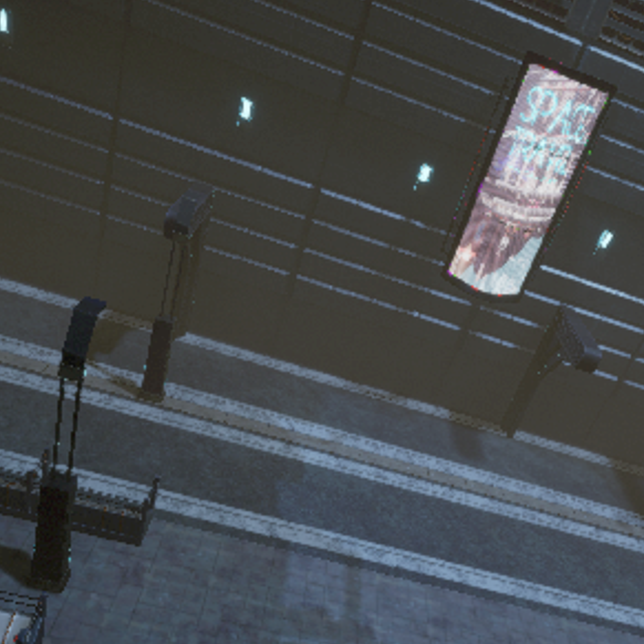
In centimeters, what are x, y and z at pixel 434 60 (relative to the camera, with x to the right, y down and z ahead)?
(328, -696, 2128)

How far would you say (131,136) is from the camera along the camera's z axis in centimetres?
2265

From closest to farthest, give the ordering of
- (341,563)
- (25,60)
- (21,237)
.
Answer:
(341,563) → (25,60) → (21,237)

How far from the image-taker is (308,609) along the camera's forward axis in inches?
574

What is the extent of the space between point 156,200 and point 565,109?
1242cm

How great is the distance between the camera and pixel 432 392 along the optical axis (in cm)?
2525

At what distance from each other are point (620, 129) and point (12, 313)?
61.8 ft

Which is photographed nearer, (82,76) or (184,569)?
(184,569)

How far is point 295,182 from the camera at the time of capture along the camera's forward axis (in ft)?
74.7

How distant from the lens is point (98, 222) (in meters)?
23.7

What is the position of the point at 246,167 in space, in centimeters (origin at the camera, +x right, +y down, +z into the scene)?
(-208, -431, 2271)

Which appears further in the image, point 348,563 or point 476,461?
point 476,461

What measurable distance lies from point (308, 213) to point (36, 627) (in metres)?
15.1

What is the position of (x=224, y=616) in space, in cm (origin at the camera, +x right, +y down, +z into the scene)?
(-198, 605, 1384)

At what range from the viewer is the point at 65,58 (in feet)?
73.1

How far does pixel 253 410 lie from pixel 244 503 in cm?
453

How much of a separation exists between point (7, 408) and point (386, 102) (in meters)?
13.2

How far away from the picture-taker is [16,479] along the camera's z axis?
1465cm

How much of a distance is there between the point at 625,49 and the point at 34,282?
1944 centimetres

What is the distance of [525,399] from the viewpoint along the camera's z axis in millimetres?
24148

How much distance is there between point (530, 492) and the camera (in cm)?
2164

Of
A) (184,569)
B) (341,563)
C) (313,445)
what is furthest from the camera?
(313,445)

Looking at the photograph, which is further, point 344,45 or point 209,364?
point 209,364
